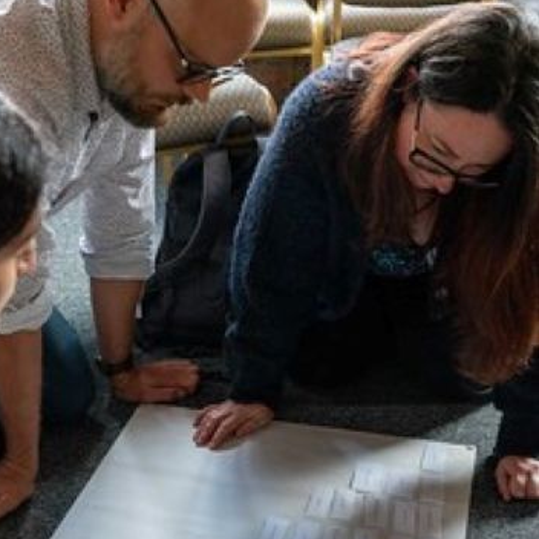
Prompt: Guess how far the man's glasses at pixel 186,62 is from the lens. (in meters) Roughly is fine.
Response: 1.81 meters

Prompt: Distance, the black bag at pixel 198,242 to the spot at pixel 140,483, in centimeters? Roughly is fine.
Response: 46 centimeters

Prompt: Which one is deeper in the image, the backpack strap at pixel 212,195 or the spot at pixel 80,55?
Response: the backpack strap at pixel 212,195

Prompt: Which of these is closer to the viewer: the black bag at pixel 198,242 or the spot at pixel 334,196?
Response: the spot at pixel 334,196

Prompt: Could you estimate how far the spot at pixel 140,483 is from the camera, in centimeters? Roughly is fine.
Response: 211 centimeters

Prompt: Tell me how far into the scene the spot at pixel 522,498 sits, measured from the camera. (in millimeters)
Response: 2071 millimeters

